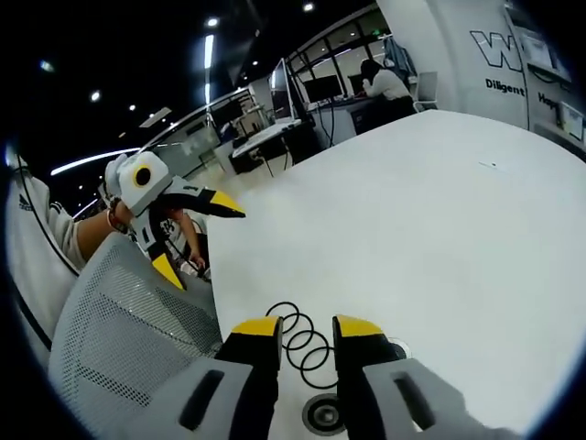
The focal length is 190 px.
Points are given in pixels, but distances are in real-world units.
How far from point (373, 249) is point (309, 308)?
108 millimetres

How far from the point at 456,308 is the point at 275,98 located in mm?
940

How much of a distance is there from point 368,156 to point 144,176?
1.588 ft

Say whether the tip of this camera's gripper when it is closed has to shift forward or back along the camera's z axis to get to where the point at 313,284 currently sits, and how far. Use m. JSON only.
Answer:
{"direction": "forward", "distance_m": 0.103}

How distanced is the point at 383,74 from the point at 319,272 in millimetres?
2169

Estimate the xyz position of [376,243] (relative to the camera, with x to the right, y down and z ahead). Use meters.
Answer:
(0.100, 0.023, 0.241)

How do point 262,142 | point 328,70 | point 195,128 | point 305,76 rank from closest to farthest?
1. point 262,142
2. point 328,70
3. point 305,76
4. point 195,128

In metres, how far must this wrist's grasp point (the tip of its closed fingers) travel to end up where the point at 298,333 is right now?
0.08

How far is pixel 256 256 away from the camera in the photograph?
30.9 centimetres

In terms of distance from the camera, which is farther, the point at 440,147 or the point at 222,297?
the point at 440,147

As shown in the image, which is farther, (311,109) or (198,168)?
(198,168)

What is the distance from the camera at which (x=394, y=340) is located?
0.13m

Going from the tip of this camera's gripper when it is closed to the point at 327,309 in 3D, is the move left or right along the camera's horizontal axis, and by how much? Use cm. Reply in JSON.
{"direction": "right", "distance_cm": 2.5}

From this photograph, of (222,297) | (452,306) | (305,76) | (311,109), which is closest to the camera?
(452,306)

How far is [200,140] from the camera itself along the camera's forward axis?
4196 millimetres

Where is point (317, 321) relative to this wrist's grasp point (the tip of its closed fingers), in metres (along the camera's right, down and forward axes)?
(0.013, 0.040, 0.063)

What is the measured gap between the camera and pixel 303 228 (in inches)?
12.70

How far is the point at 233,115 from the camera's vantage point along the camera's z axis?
3105 millimetres

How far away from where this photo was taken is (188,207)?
0.765 feet

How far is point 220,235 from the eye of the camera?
1.359 ft

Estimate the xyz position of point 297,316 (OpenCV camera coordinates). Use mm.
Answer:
(-4, 102, 200)

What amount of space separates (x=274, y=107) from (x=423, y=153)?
0.69 metres

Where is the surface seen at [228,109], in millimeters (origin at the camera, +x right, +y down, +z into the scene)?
(-1370, -2194, 3015)

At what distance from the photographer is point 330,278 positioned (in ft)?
0.74

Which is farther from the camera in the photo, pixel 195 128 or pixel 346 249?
pixel 195 128

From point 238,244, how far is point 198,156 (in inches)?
197.02

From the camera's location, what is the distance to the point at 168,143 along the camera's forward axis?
392.7 cm
